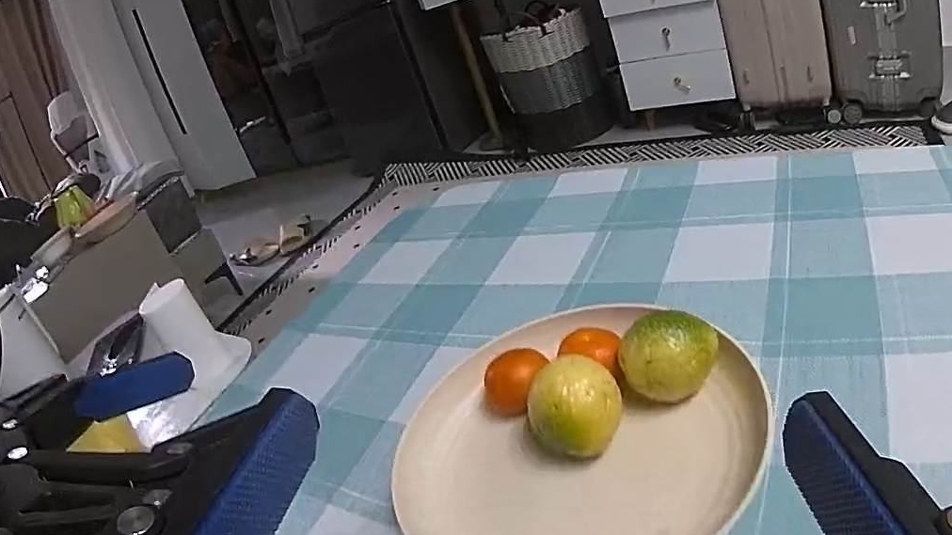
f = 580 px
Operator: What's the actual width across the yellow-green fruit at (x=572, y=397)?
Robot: 48 mm
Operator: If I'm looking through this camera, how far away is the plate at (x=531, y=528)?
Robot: 262 mm
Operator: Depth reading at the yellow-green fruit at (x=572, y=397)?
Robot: 274 mm
